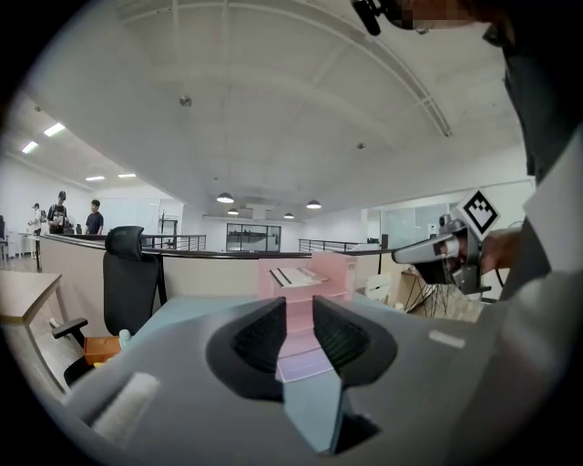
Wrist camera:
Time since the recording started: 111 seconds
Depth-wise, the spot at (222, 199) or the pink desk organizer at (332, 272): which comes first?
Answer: The pink desk organizer at (332, 272).
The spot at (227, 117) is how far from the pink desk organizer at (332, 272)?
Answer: 3.47 m.
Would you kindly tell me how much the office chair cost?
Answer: I'm sorry, but I can't tell the chair's price from a photo.
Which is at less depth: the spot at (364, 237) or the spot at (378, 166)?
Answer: The spot at (378, 166).
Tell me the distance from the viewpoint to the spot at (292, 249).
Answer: 7.29 m.
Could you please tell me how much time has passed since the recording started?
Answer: 111 seconds
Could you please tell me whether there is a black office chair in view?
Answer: Yes, there is.
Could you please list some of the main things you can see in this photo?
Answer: Gripper fingers, a pink holder, an office chair, tables, ceiling lamps, people
